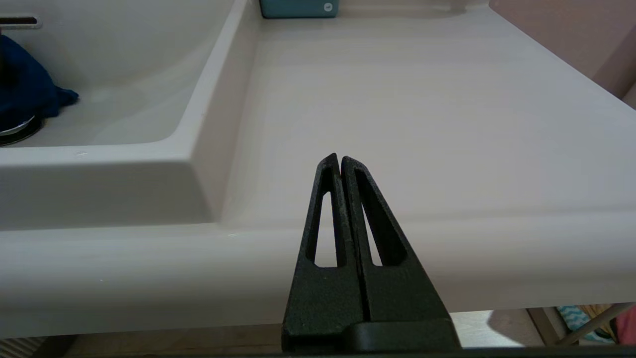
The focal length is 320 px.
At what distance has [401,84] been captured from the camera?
1.110 feet

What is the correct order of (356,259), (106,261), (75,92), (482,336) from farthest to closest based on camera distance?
(482,336), (75,92), (106,261), (356,259)

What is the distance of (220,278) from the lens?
186 mm

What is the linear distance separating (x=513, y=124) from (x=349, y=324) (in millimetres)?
291

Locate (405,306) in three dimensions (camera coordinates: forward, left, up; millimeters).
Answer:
(70, -19, -28)

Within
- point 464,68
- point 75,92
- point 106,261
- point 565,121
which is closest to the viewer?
point 106,261

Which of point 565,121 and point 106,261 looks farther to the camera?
point 565,121

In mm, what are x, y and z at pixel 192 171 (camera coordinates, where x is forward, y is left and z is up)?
(181, 72, 5)

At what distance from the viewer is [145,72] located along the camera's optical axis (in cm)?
43.2

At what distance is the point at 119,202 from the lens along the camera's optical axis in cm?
18.9

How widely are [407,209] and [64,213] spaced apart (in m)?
0.217

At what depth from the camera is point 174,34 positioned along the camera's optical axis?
415 millimetres

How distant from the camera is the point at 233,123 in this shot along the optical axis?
0.894ft

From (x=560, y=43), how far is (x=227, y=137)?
66.7cm

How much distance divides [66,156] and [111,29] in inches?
12.82

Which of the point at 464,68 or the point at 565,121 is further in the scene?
the point at 464,68

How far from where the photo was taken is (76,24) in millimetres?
406

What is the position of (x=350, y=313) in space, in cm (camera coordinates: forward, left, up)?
(7.0, -0.7, -2.9)

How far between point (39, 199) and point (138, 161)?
0.224 feet

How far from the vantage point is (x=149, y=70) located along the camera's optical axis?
43.1 cm

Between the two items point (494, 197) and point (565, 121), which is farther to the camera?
point (565, 121)

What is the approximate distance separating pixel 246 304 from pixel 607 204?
0.255 m

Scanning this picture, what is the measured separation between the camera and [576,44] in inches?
23.72
